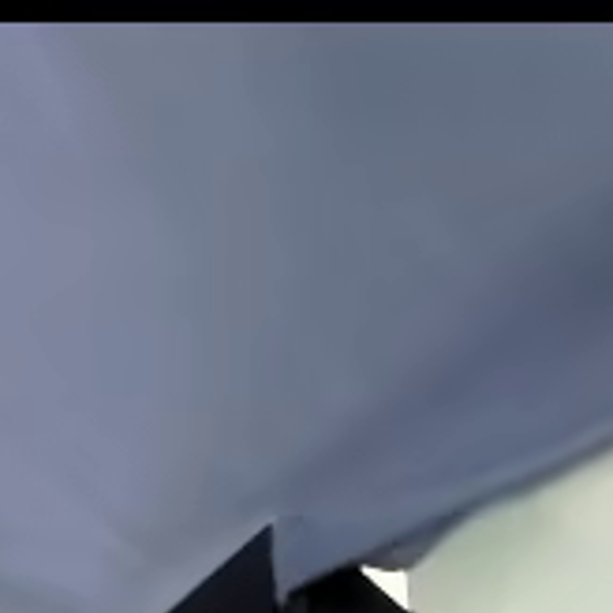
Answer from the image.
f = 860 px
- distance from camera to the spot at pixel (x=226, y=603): 0.142 m
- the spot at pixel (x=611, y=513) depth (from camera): 0.228 m
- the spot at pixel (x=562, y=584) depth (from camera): 0.237 m
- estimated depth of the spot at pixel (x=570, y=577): 0.235 m
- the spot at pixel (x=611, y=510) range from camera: 0.228 m
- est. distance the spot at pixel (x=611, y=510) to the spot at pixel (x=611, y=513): 0.001 m
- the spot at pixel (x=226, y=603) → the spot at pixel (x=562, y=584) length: 0.131 m
